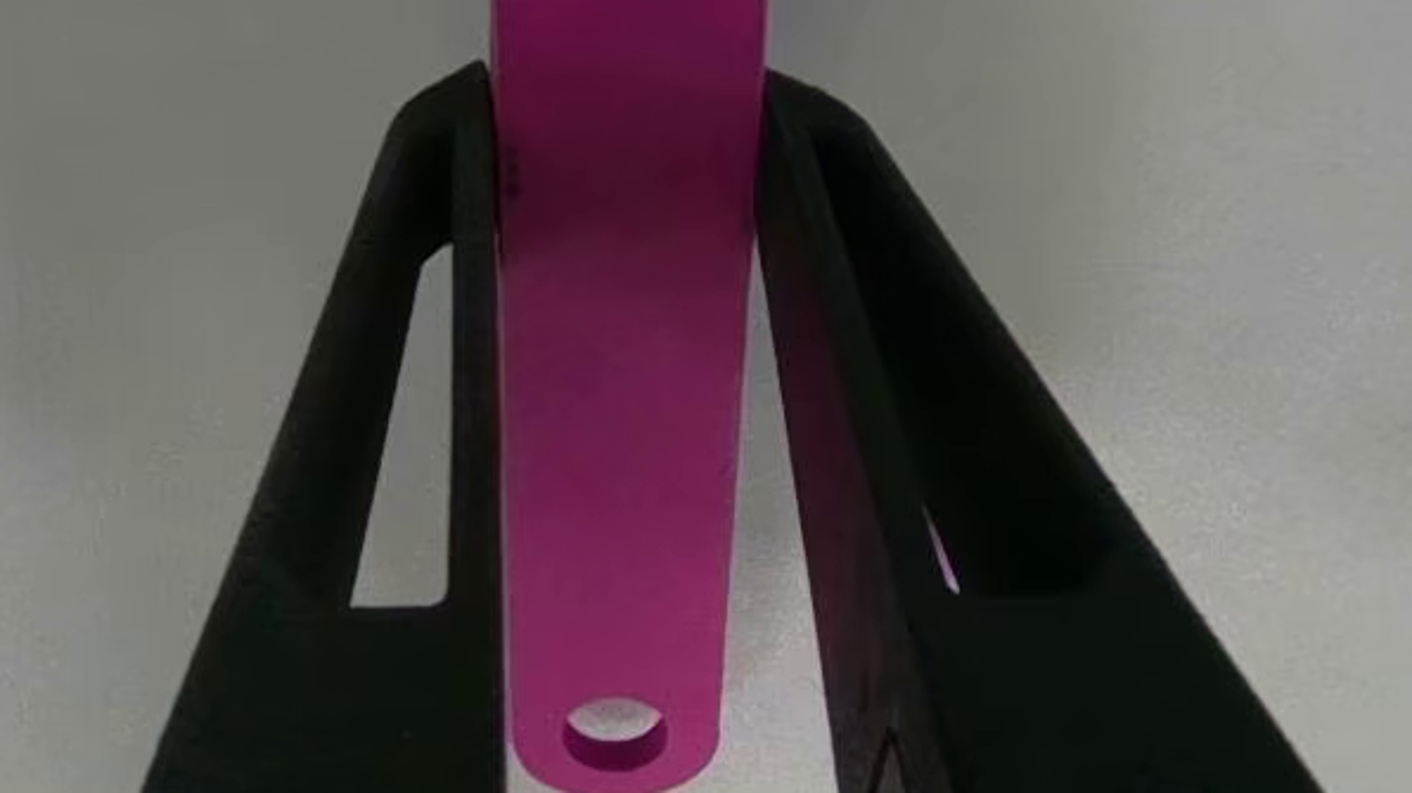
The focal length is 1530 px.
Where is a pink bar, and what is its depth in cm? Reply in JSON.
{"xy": [633, 53], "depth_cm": 11.3}
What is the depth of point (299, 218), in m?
0.14
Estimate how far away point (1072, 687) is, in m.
0.07
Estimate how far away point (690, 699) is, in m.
0.14
